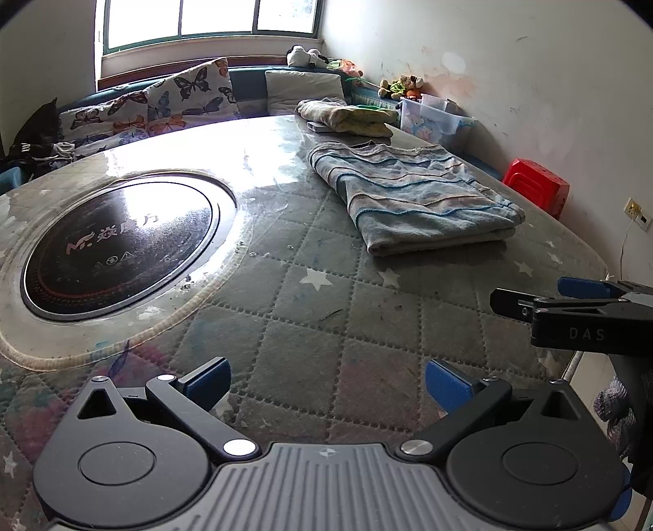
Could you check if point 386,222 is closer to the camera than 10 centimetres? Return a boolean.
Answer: false
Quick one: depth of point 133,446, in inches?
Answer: 2.0 inches
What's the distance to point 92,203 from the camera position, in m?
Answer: 0.283 metres
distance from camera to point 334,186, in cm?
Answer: 31.6 centimetres
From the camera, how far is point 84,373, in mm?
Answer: 136 millimetres
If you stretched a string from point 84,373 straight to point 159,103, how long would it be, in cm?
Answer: 185.0 centimetres
